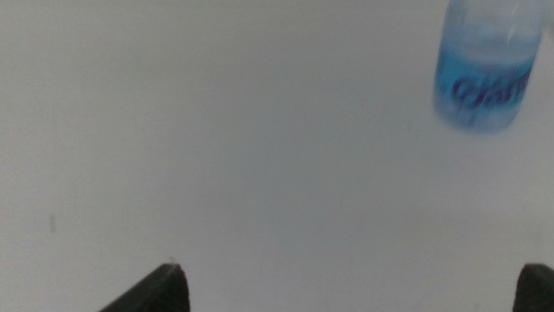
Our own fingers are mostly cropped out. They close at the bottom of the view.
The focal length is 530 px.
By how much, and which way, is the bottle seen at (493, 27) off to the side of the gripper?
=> Right 10.7 cm.
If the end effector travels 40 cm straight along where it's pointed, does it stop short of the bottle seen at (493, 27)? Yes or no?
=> No.
